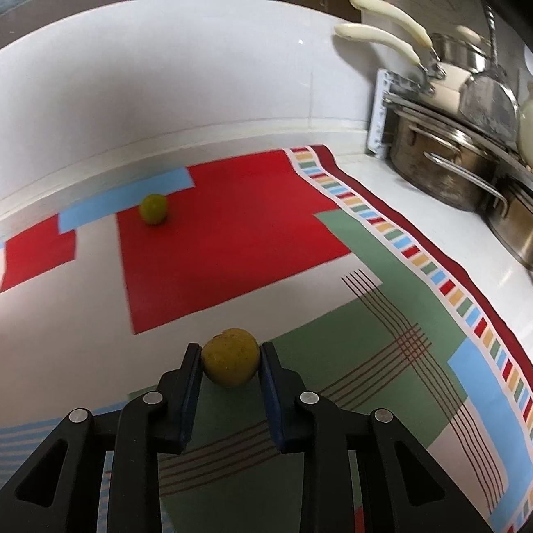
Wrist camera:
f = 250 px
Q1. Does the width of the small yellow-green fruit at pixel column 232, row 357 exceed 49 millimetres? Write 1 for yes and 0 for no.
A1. 0

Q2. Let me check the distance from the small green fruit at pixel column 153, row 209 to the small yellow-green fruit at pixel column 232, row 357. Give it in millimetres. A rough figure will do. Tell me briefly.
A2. The distance is about 164 millimetres.

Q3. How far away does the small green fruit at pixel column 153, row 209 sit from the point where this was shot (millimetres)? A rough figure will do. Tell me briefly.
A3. 214 millimetres, roughly.

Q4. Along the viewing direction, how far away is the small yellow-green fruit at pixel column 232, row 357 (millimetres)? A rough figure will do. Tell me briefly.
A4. It's 103 millimetres away.

